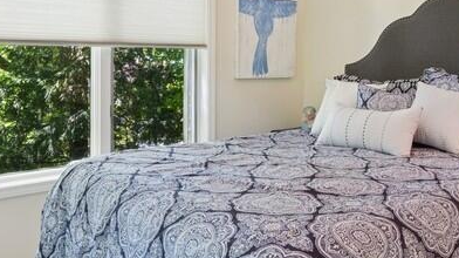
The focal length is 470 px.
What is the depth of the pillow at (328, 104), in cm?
266.0
